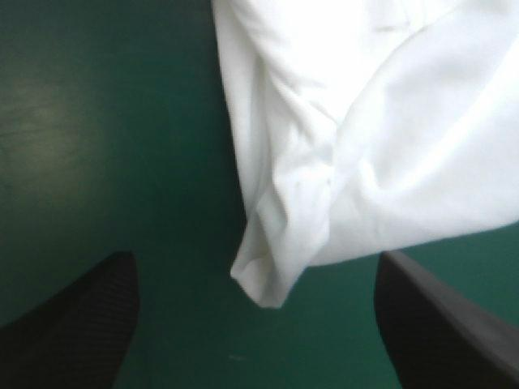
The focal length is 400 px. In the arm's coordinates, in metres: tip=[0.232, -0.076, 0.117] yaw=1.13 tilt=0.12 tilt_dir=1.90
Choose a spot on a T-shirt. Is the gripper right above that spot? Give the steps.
T-shirt: at (268, 279)
Where the gripper would land: (254, 245)
Error right in the picture ≈ 0.003 m
Error up in the picture ≈ -0.009 m
Picture right, in the arm's axes = (cos(yaw), sin(yaw)) = (cos(1.13), sin(1.13)) = (0.427, 0.904)
Picture up, in the arm's axes = (-sin(yaw), cos(yaw)) = (-0.904, 0.427)
Move = error right × picture right + error up × picture up = 0.003 × (0.427, 0.904) + (-0.009) × (-0.904, 0.427) = (0.009, -0.001) m
Target = tip + move = (0.232, -0.076) + (0.009, -0.001) = (0.241, -0.077) m
Length of the move = √(0.009² + (-0.001)²) = 0.009 m
Lined up (within 0.02 m)? 0.009 < 0.02, so yes
